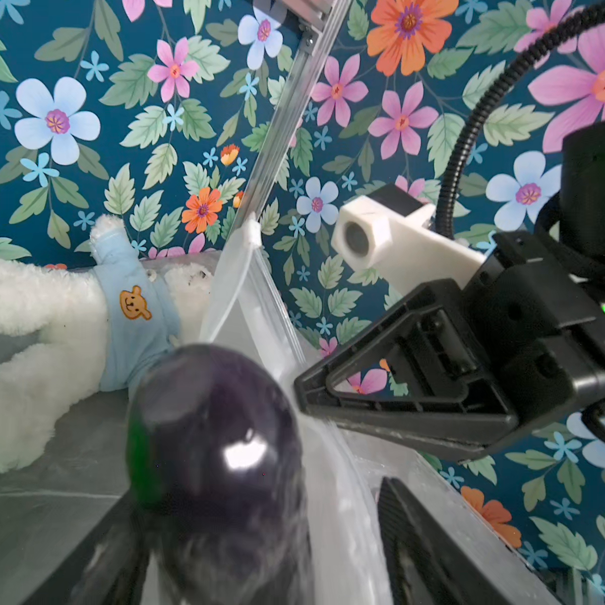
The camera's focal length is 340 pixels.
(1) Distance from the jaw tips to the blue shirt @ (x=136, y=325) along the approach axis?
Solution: 23.4 cm or so.
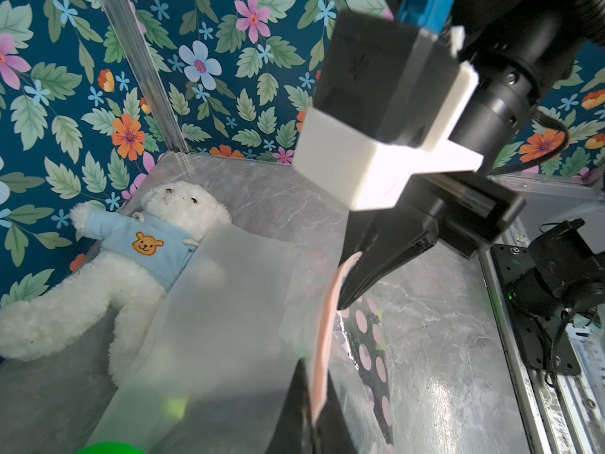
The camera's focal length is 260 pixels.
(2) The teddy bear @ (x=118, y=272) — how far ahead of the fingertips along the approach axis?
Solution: About 22.6 cm, forward only.
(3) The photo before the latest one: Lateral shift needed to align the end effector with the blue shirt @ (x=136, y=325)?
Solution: Approximately 13.9 cm to the left.
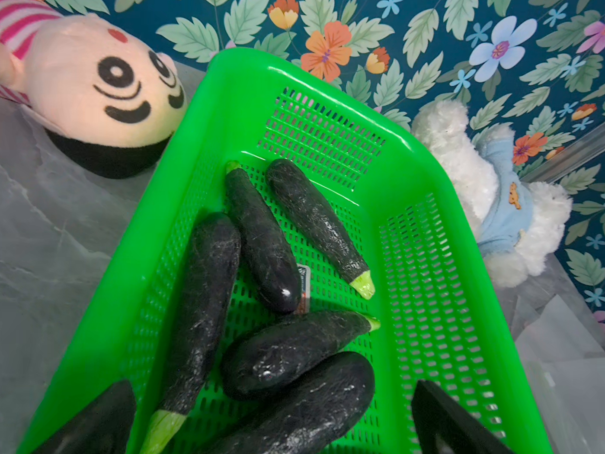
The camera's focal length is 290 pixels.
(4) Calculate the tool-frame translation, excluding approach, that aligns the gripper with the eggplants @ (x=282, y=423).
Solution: Shift it 0.2 cm to the right and 8.4 cm down.
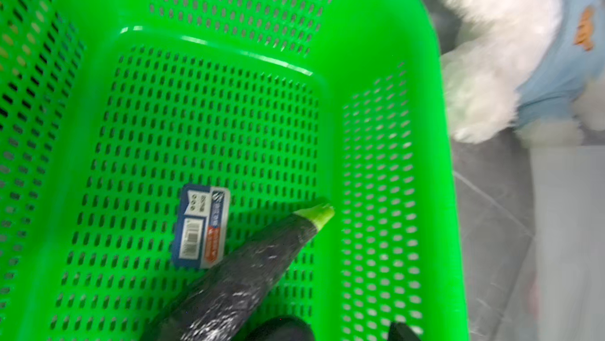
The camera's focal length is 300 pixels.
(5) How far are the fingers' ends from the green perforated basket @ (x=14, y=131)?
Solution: 18.1 cm, roughly.
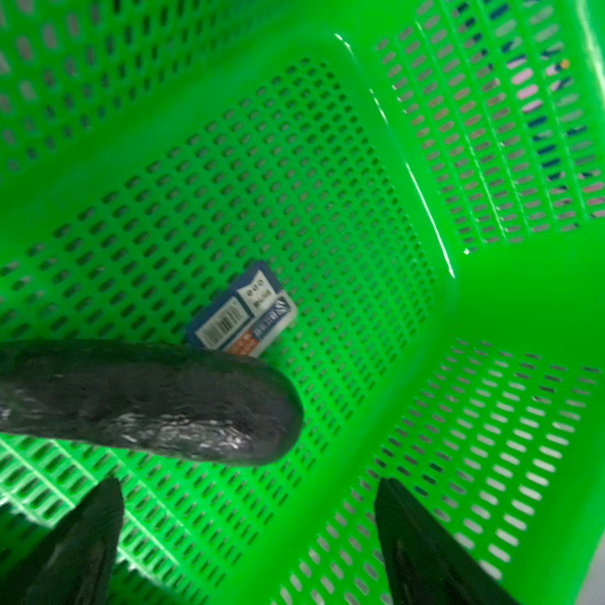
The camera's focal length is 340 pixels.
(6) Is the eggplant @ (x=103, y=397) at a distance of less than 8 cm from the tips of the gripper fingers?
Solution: yes
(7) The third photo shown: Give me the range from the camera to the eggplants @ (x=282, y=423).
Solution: It's roughly 17.1 cm from the lens.
